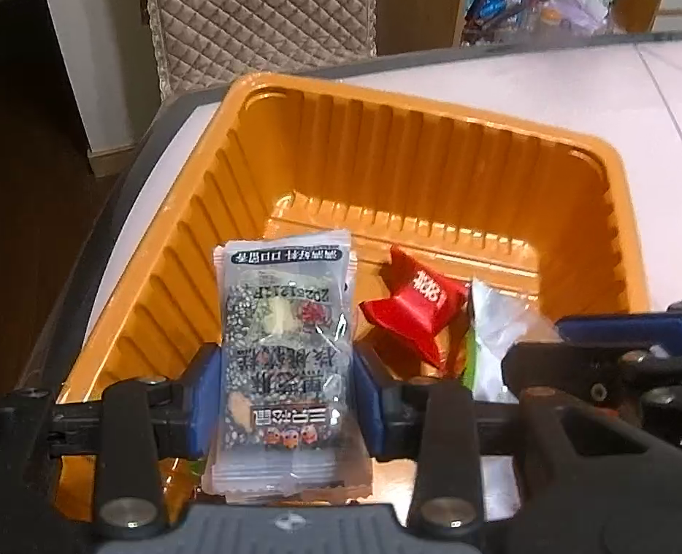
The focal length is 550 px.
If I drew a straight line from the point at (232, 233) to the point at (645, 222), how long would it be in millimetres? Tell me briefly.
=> Approximately 270 mm.
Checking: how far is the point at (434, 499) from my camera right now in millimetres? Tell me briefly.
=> It's about 68 mm away.
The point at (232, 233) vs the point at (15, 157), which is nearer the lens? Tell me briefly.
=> The point at (232, 233) is closer to the camera.
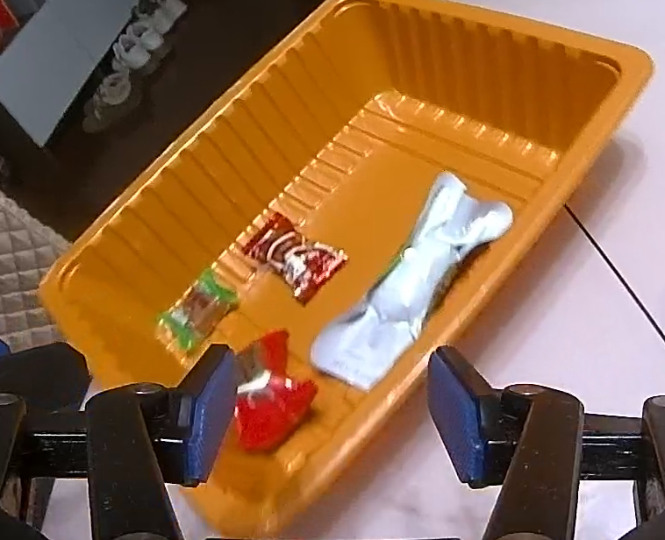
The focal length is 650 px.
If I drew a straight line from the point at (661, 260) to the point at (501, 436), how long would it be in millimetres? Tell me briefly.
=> Approximately 226 mm.
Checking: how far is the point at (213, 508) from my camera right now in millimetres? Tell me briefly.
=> It's about 225 mm away.
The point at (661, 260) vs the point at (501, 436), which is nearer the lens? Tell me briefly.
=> The point at (501, 436) is closer to the camera.
